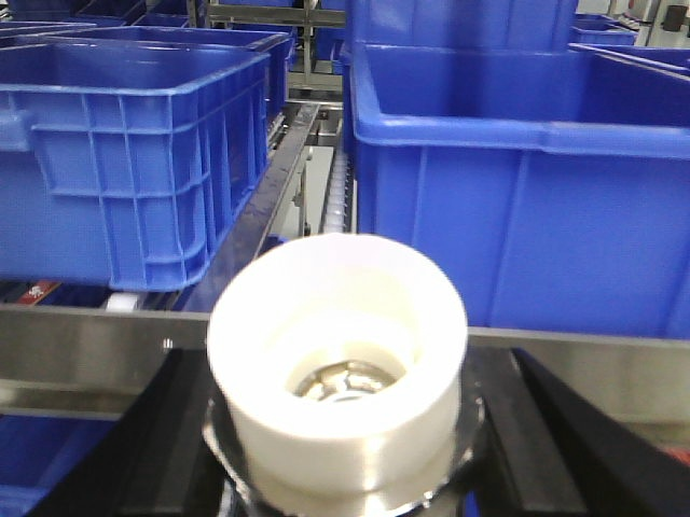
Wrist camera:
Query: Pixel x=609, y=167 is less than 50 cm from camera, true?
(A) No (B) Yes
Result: (B)
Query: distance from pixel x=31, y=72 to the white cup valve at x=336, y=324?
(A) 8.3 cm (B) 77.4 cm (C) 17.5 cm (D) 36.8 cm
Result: (B)
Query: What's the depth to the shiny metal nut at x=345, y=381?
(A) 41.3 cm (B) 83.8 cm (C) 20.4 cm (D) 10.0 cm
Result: (D)
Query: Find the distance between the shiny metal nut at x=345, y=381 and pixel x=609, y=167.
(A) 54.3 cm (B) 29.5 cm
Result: (B)
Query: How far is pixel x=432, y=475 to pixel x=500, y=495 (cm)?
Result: 1.0 cm
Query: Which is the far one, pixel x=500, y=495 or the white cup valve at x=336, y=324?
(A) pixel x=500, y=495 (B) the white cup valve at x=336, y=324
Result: (B)
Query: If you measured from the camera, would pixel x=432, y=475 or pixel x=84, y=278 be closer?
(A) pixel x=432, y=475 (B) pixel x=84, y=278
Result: (A)
